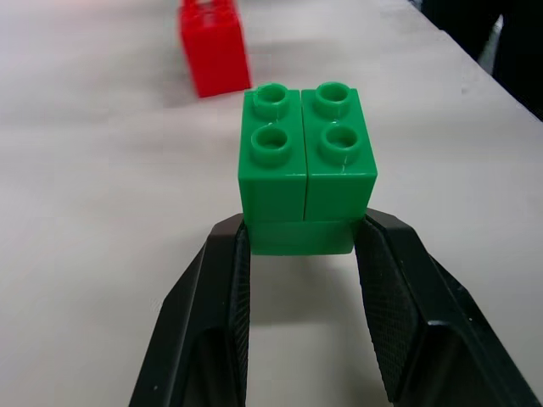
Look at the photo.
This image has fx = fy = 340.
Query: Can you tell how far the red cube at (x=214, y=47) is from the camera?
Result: 166 mm
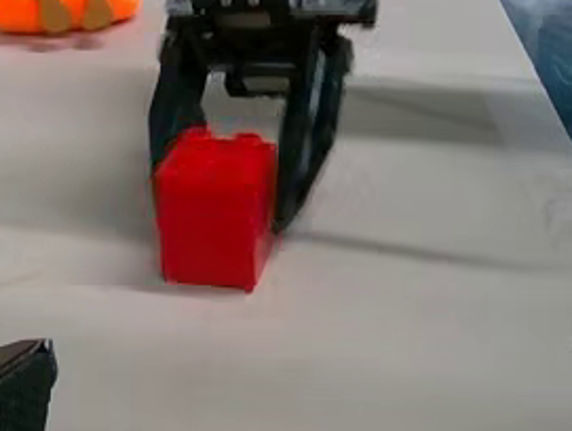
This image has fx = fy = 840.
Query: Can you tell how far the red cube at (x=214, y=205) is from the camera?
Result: 246 mm
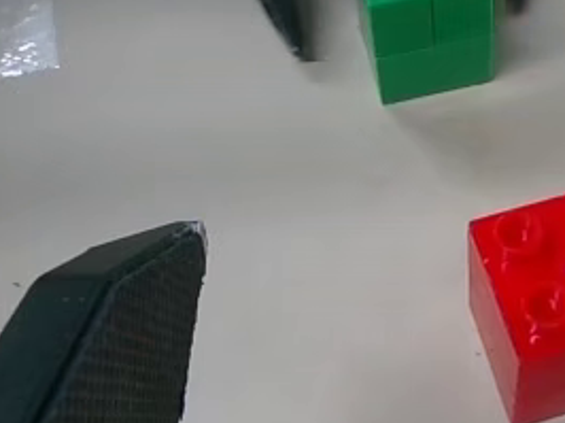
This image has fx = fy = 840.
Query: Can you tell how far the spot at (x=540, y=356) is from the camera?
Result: 143 mm
